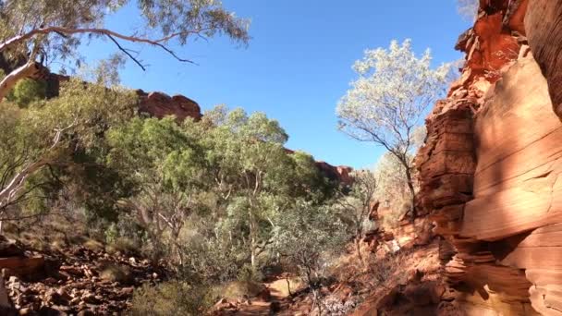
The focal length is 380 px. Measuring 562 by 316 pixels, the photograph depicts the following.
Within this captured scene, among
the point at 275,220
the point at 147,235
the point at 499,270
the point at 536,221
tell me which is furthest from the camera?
the point at 147,235

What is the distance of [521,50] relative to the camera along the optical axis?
3.77 m

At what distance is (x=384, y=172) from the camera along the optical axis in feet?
80.4

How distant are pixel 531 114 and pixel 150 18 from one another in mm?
8834

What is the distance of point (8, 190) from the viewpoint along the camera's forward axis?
930 cm

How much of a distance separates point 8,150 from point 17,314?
5.98 meters

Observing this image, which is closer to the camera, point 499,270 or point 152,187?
point 499,270

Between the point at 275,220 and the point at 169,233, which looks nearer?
the point at 275,220

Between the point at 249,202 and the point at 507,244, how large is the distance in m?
17.1

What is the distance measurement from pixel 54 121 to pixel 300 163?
1549 centimetres

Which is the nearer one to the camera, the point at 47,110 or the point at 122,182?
the point at 47,110

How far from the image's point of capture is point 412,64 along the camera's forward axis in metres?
13.9

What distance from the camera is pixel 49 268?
12.2 meters

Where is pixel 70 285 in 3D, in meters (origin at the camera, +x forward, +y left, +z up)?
(11.54, 6.31, -3.84)

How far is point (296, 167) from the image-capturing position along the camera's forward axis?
23.1 meters

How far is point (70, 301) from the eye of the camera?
1002 cm

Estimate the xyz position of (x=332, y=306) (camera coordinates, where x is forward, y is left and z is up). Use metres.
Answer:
(10.23, -1.36, -3.95)

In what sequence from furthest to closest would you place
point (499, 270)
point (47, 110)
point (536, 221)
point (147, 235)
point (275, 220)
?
point (147, 235) → point (275, 220) → point (47, 110) → point (499, 270) → point (536, 221)

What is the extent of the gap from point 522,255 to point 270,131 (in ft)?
55.0

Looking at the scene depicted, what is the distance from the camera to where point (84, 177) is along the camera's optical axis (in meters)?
14.7

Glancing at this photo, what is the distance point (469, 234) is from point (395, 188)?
59.9 feet

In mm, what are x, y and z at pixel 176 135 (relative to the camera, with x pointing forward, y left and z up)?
(18094, 4933, 1065)

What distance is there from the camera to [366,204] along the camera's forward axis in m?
17.3
